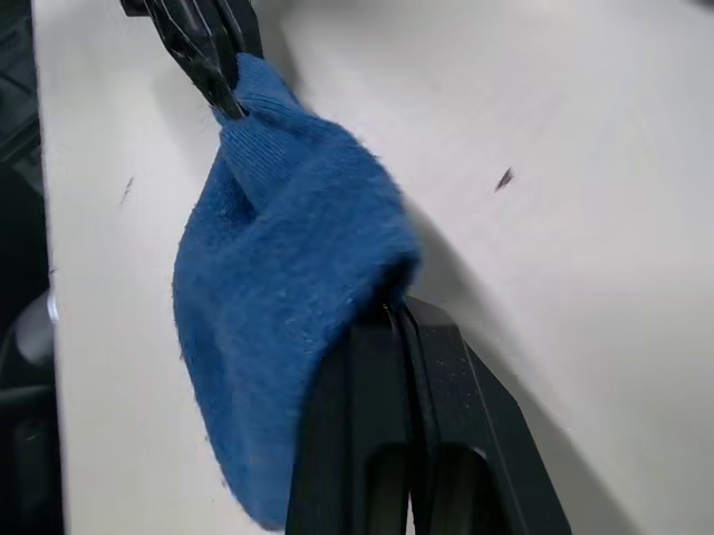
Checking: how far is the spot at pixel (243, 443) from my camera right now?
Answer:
about 9.7 centimetres
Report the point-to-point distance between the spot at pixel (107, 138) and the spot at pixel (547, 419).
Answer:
about 21.2 centimetres
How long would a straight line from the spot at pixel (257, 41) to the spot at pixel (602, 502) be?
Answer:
about 17.2 centimetres
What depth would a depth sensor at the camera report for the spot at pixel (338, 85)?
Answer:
about 16.0 centimetres
